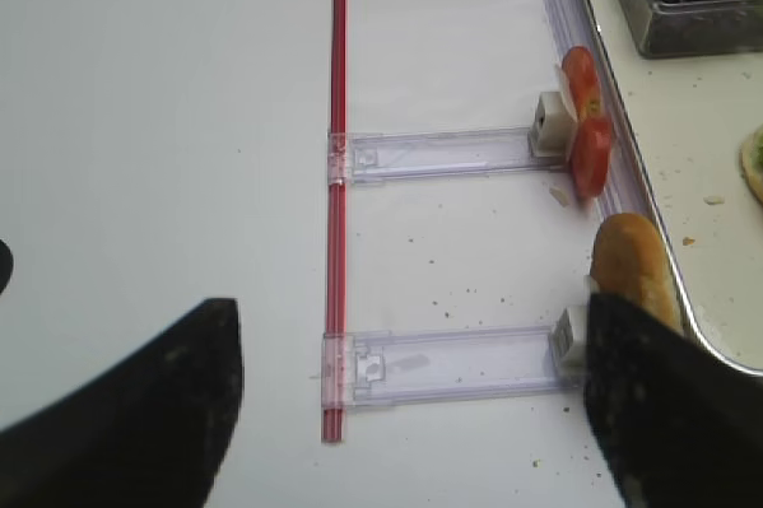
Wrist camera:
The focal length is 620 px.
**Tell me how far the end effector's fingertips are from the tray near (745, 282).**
About 29.5 centimetres

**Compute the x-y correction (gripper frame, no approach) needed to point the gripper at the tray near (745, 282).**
Right: 18.8 centimetres, down: 10.2 centimetres

